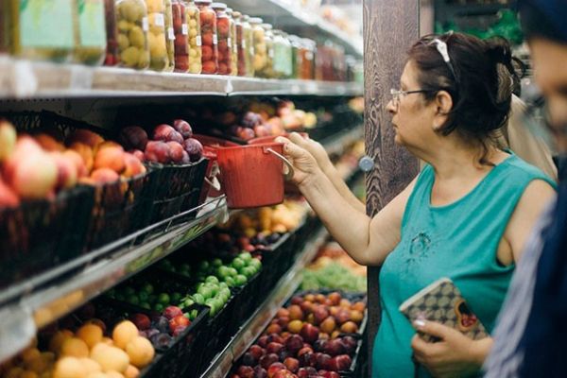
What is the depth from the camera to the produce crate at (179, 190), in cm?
202.0
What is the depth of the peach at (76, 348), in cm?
177.0
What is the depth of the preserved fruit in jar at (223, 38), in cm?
282.2
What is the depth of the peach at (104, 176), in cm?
162.9
